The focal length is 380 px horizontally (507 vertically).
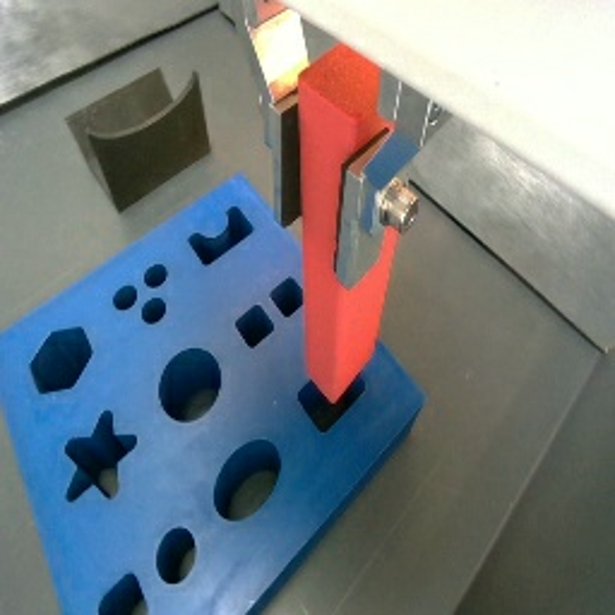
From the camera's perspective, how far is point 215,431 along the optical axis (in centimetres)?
24.7

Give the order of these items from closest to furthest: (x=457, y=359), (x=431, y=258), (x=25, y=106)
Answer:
1. (x=457, y=359)
2. (x=431, y=258)
3. (x=25, y=106)

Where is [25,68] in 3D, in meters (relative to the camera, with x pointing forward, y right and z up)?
(0.485, -0.358, 0.236)

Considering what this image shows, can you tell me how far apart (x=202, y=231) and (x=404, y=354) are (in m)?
0.193

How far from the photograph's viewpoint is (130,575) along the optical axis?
0.698ft

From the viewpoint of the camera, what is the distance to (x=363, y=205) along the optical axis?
0.124m

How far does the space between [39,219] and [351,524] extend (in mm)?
392

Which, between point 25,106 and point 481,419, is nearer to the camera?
point 481,419

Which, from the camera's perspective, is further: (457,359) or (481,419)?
(457,359)

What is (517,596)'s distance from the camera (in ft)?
0.702

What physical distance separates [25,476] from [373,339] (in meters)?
0.227

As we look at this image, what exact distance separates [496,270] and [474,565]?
211 mm

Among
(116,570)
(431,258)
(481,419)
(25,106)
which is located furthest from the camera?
(25,106)

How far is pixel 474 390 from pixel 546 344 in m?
0.081

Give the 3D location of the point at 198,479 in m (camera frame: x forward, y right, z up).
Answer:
(0.234, -0.064, -0.079)

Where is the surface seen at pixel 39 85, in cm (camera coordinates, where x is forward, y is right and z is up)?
(49.2, -34.5, 22.3)

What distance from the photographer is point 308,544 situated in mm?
230

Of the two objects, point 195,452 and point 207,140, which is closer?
point 195,452

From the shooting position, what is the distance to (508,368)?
1.060 feet

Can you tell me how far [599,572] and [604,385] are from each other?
0.498ft

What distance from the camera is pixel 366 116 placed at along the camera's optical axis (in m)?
0.116

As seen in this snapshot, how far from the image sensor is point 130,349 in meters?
0.273

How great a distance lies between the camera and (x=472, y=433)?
0.979 ft
